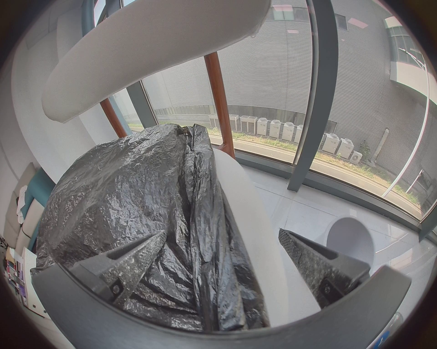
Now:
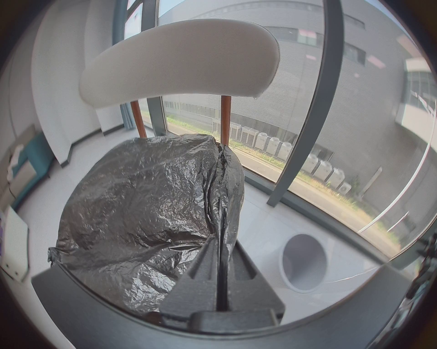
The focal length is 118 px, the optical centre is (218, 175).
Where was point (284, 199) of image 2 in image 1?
[306, 180]
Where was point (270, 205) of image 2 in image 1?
[292, 190]
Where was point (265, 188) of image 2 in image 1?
[281, 172]
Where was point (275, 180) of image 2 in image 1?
[292, 162]
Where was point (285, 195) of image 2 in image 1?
[308, 176]
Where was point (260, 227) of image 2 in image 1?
[286, 218]
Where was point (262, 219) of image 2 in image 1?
[286, 208]
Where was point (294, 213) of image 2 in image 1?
[320, 194]
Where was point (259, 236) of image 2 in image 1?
[287, 229]
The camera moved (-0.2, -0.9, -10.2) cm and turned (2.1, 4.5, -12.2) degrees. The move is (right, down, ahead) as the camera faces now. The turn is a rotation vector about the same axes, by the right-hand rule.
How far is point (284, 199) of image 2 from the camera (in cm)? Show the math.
In image 1: (306, 180)
Lens distortion: too large to triangulate
Depth by eye ≈ 73.2 cm
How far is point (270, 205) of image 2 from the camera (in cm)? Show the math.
In image 1: (292, 190)
Lens distortion: too large to triangulate
Depth by eye ≈ 73.7 cm
